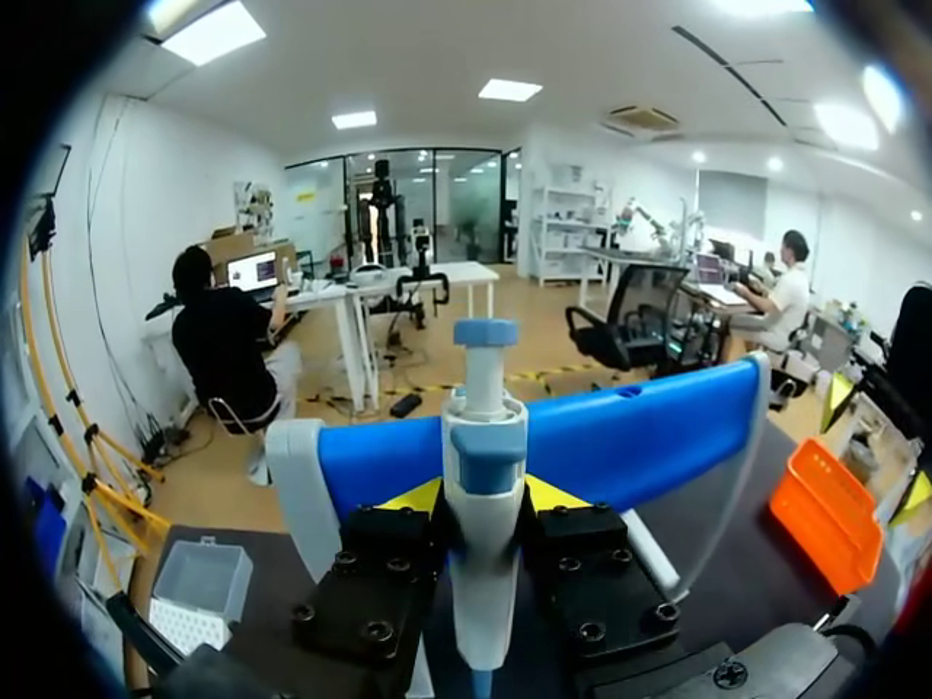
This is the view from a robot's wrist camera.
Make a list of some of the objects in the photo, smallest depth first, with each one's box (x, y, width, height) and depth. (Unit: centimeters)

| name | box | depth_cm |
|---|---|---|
| black office chair | [565, 264, 124, 107] | 139.5 |
| computer monitor | [227, 250, 51, 41] | 140.4 |
| laptop | [696, 253, 51, 53] | 166.2 |
| computer monitor | [696, 253, 28, 31] | 166.2 |
| white desk | [348, 262, 151, 147] | 167.1 |
| white desk | [578, 246, 93, 71] | 250.1 |
| computer monitor | [711, 240, 23, 22] | 390.4 |
| white shelving unit | [530, 186, 79, 99] | 403.7 |

